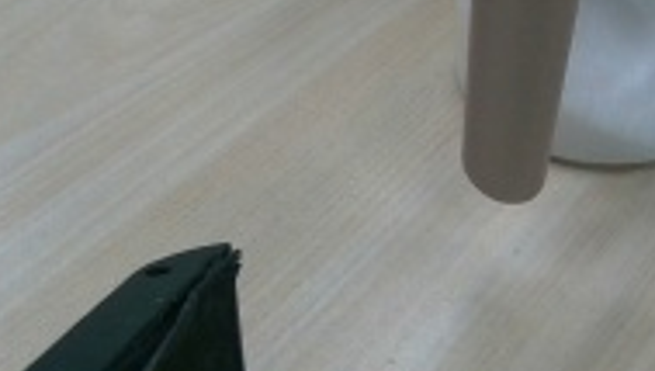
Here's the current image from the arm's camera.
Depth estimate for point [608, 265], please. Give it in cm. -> 16 centimetres
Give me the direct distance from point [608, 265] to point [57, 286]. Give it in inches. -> 5 inches
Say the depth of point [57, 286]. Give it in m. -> 0.18 metres
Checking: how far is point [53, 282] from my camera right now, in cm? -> 18 centimetres
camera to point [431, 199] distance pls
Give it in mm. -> 182 millimetres
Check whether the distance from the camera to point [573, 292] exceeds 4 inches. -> Yes
